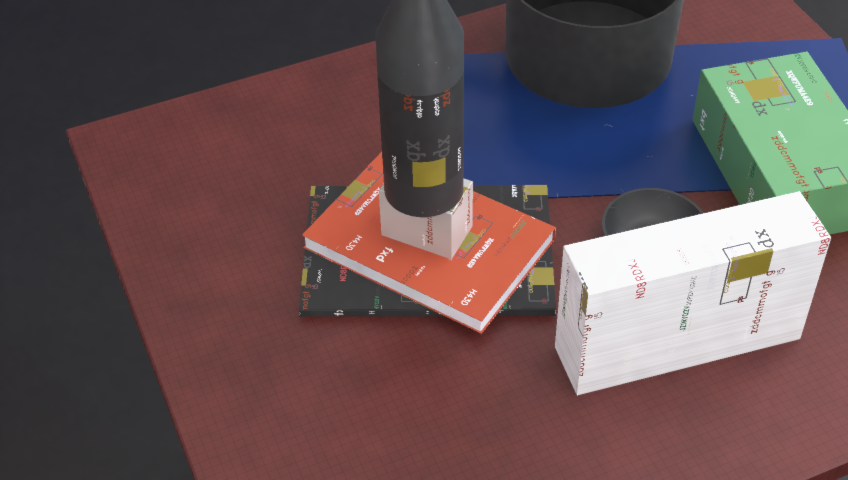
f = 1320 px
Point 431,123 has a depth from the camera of 115 cm.
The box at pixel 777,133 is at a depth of 133 cm.
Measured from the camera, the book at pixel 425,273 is 127 cm away.
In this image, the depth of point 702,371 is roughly 123 cm.
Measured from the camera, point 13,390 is 200 cm away.
